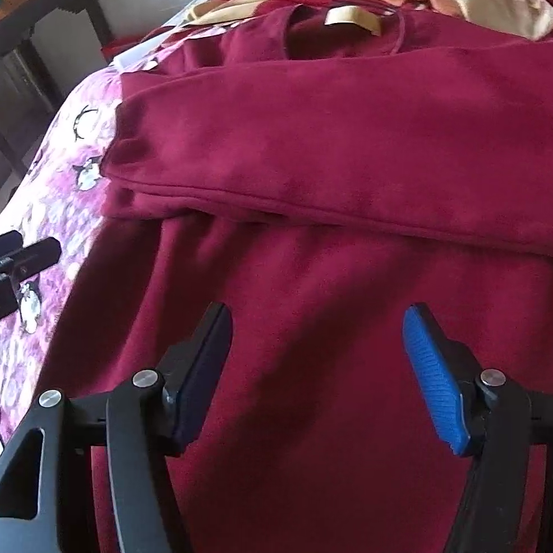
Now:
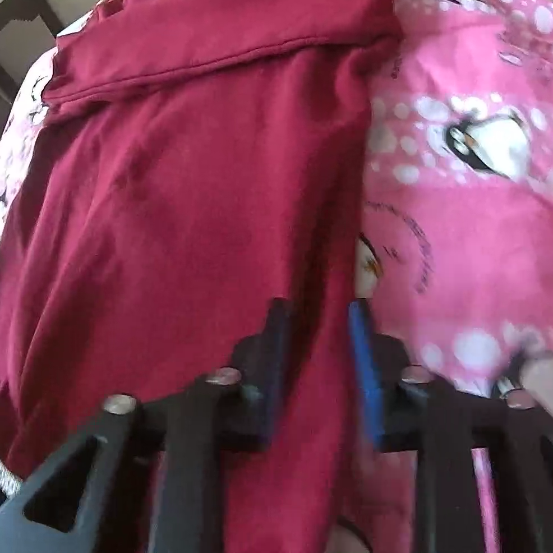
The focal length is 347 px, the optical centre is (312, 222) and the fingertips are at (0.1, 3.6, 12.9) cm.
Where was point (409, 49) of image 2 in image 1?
out of view
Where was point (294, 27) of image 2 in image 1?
[530, 221]
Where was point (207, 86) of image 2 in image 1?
[381, 251]
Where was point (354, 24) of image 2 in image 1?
out of view
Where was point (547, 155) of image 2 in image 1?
out of view
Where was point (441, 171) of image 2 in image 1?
out of view
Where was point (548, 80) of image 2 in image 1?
out of view
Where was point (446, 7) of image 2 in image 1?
out of view
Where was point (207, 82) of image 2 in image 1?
[381, 245]
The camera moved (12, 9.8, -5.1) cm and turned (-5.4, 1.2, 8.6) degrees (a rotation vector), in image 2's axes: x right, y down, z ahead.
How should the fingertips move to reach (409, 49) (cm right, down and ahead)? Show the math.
Same point in image 1: out of view, so can't triangulate
Depth: about 20.2 cm
Right of the camera: about 6.4 cm
Down from the camera: about -11.4 cm
From the fingertips = (right, down, depth) - fingertips = (6.4, -11.4, 20.2) - (0.1, 3.6, 12.9) = (6.3, -15.0, 7.3) cm
Between the fingers? no
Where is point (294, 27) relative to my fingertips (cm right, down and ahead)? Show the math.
Same point in image 1: (530, 221)
Lens distortion: too large to triangulate
Depth: about 20.7 cm
Right of the camera: about -1.2 cm
Down from the camera: about -13.1 cm
From the fingertips = (right, down, depth) - fingertips = (-1.2, -13.1, 20.7) - (0.1, 3.6, 12.9) = (-1.3, -16.7, 7.8) cm
Between the fingers? no
